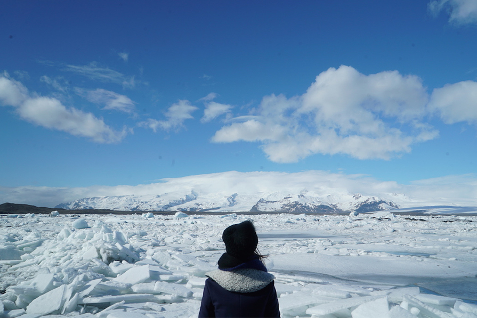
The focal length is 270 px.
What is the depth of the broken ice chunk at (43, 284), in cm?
400.4
